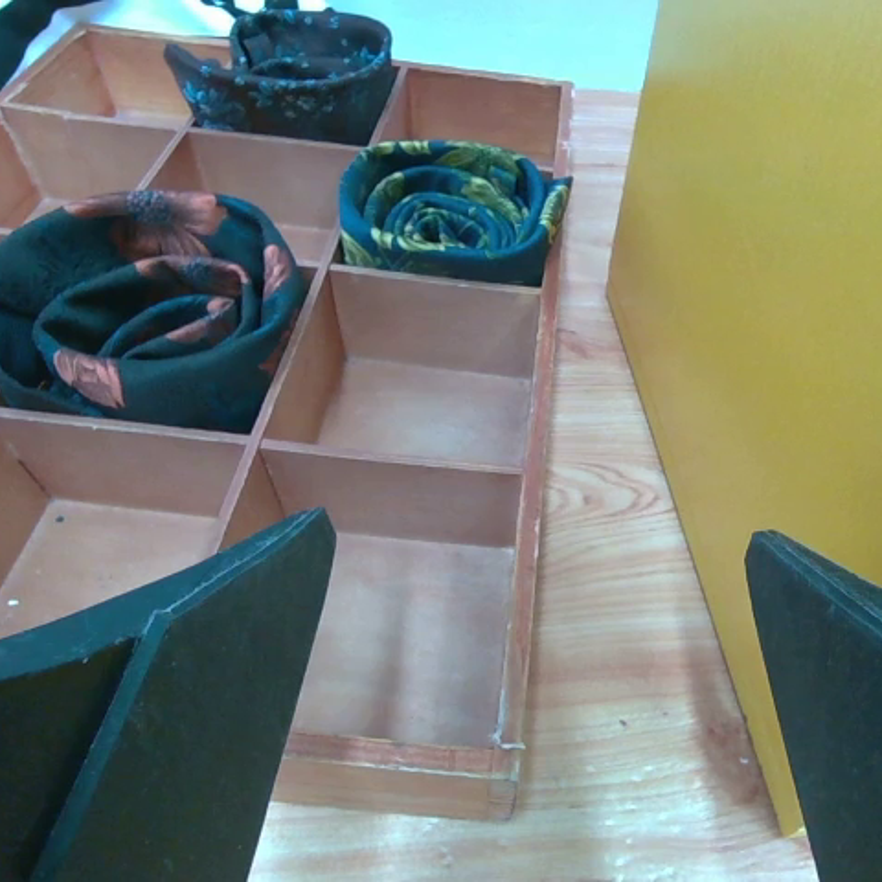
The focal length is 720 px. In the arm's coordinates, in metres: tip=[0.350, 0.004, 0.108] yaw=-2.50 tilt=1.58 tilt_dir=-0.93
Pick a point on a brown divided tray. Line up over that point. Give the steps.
Brown divided tray: at (403, 421)
Going straight down, the gripper lands at: (527, 642)
Error right in the image: about -0.051 m
Error up in the image: about 0.109 m
Image right, in the arm's axes = (cos(yaw), sin(yaw)) = (cos(-2.50), sin(-2.50)) = (-0.801, -0.598)
Image up, in the arm's axes = (-sin(yaw), cos(yaw)) = (0.598, -0.801)
Move = error right * image right + error up * image up = -0.051 * (-0.801, -0.598) + 0.109 * (0.598, -0.801) = (0.106, -0.057) m
Goal = tip + move = (0.350, 0.004) + (0.106, -0.057) = (0.456, -0.053) m
Length of the move = sqrt(0.106^2 + (-0.057)^2) = 0.120 m
Lined up before the move (within 0.02 m)? 0.120 >= 0.02, so no
